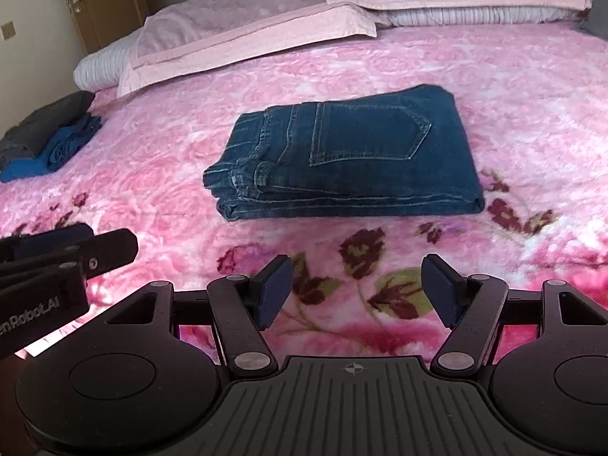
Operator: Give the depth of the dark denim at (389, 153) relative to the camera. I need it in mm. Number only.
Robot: 397
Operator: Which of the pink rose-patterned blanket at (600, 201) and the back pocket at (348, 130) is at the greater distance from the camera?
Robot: back pocket
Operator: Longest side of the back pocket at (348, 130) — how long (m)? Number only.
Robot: 0.138
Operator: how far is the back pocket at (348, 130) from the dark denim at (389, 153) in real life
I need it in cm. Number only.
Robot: 6.3
